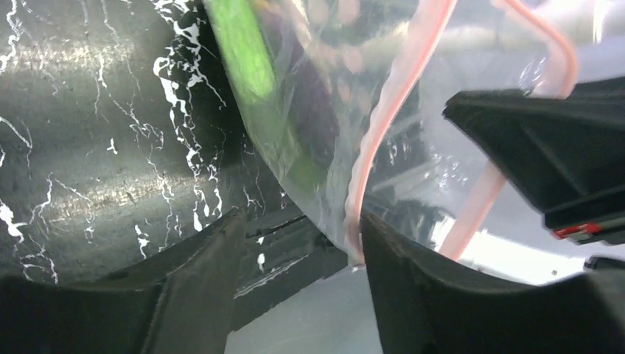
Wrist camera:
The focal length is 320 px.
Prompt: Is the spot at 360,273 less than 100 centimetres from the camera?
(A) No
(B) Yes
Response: B

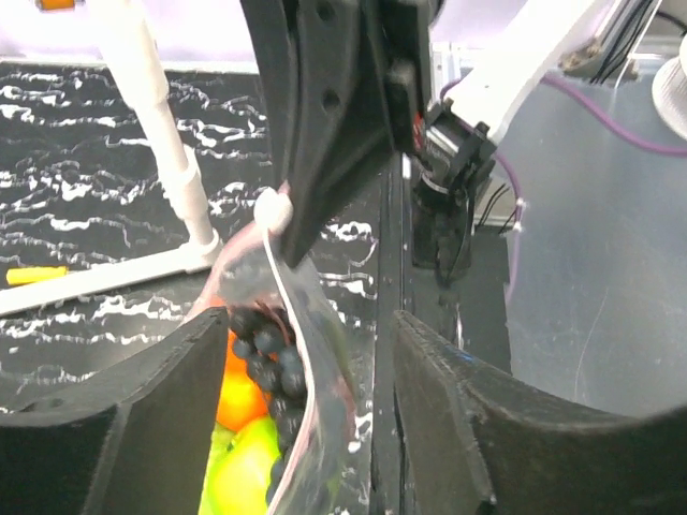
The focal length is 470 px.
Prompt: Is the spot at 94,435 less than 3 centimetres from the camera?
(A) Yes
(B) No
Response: B

